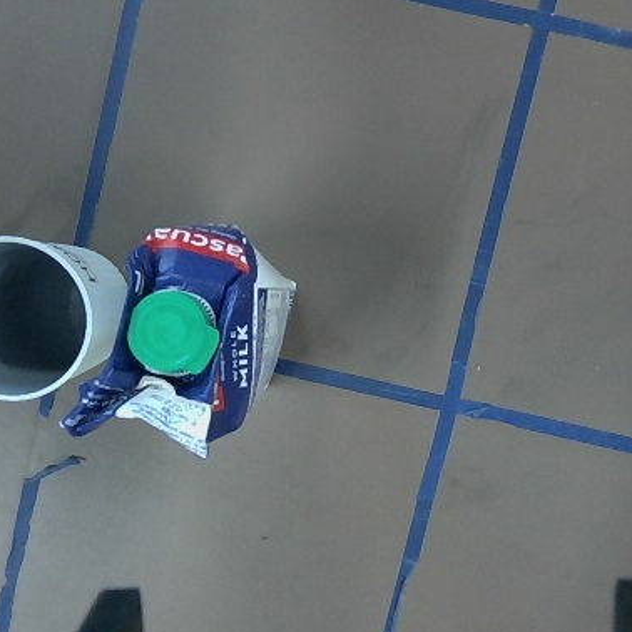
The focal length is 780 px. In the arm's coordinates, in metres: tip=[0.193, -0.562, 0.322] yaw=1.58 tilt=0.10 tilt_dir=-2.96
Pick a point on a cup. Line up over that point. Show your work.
Cup: at (24, 311)
Where the gripper would land: (347, 407)
Error right in the picture ≈ -0.199 m
Error up in the picture ≈ 0.065 m
Picture right, in the arm's axes = (cos(yaw), sin(yaw)) = (cos(1.58), sin(1.58)) = (-0.009, 1.000)
Picture up, in the arm's axes = (-sin(yaw), cos(yaw)) = (-1.000, -0.009)
Move = error right · picture right + error up · picture up = -0.199 · (-0.009, 1.000) + 0.065 · (-1.000, -0.009) = (-0.063, -0.200) m
New position = tip + move = (0.193, -0.562) + (-0.063, -0.200) = (0.130, -0.762) m
Distance to move = √((-0.063)² + (-0.200)²) = 0.210 m
Lined up before the move (within 0.02 m)? 0.210 ≥ 0.02, so no
